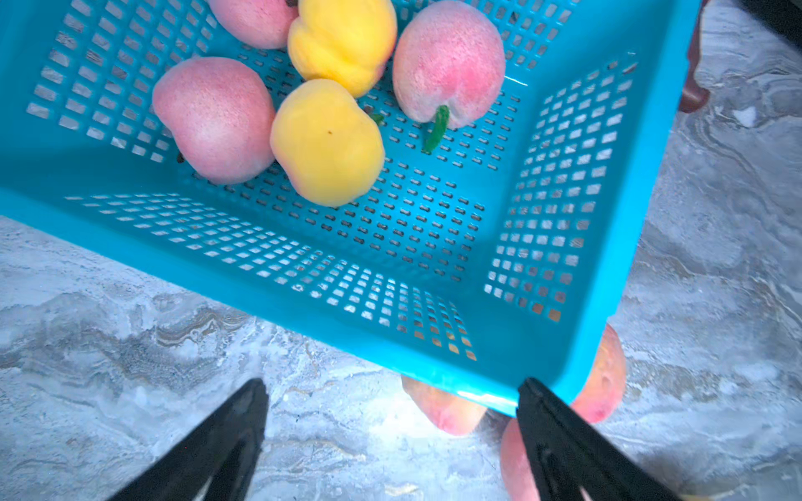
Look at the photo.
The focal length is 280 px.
Q1. What side-to-side motion aligns the claw with the teal basket near (x=303, y=269)?
A1. 60 mm to the left.

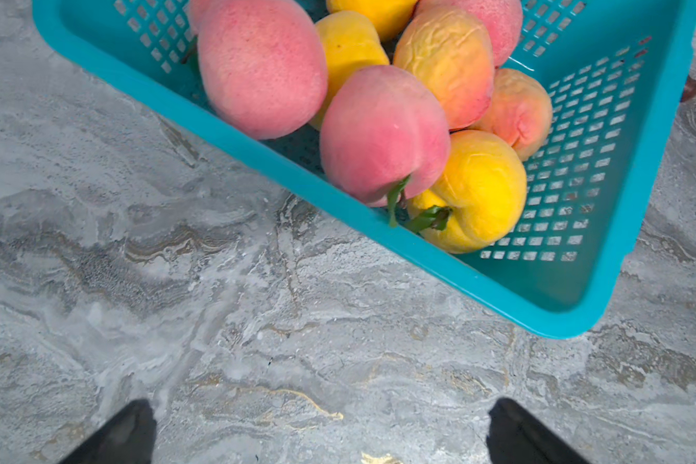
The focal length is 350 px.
Q2. What side-to-side motion aligns the claw with the teal basket near (x=601, y=279)?
A2. 148 mm to the right.

